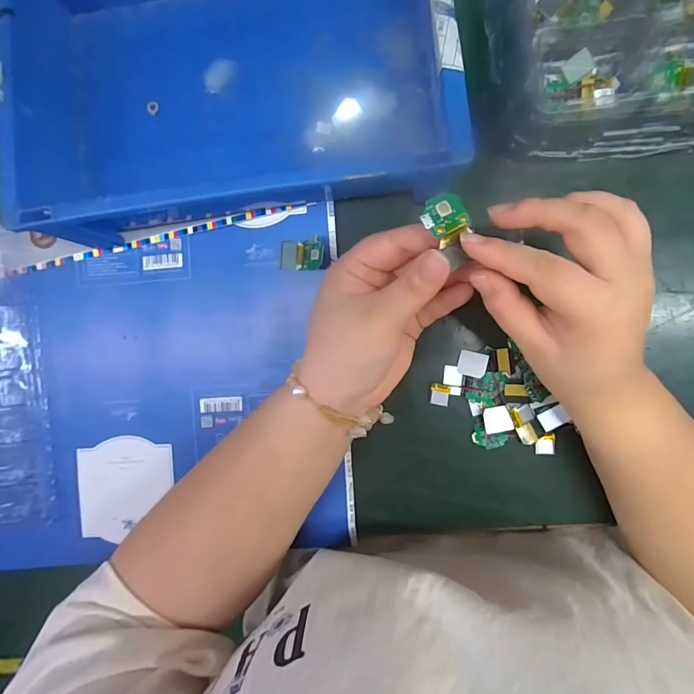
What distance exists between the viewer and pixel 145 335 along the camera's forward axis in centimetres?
35.2

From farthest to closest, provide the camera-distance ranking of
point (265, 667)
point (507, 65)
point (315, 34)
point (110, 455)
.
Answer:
point (110, 455) → point (315, 34) → point (507, 65) → point (265, 667)

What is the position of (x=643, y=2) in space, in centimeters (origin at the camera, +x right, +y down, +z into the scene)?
(19.6, -22.8, 23.5)

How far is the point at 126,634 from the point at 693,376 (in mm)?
409

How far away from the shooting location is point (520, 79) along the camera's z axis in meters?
0.247

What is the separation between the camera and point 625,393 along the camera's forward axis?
211mm

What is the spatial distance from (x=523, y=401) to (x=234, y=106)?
1.026ft

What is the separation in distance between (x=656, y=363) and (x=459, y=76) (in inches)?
9.88

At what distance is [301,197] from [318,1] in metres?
0.161

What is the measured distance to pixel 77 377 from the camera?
36.3 centimetres

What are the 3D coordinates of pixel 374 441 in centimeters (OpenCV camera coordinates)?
(2.4, 7.1, 32.8)

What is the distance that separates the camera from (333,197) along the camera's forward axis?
1.024 feet

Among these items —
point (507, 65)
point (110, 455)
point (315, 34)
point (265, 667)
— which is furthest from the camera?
point (110, 455)

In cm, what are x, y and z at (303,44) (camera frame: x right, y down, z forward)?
(-3.2, -24.0, 31.3)

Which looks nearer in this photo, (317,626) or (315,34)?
(317,626)

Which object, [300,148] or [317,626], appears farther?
[300,148]

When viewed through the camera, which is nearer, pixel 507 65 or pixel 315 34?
pixel 507 65

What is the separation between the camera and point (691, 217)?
0.277 metres

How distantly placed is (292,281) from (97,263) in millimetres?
160

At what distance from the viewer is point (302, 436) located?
0.255 m

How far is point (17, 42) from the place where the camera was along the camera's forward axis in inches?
11.63

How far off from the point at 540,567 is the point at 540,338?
5.76 inches

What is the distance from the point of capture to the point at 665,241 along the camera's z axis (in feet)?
0.930
